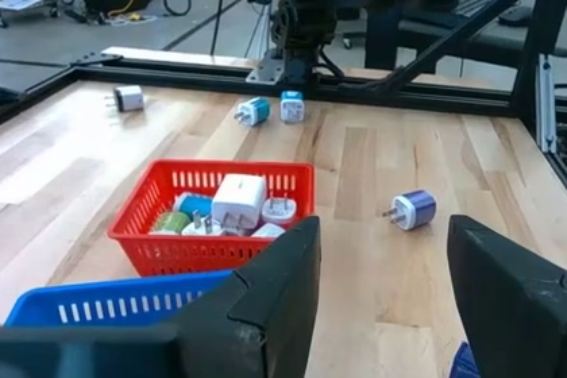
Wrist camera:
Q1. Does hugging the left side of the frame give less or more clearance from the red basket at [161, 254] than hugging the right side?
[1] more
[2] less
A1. [2] less

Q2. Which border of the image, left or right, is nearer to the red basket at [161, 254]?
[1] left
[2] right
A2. [1] left

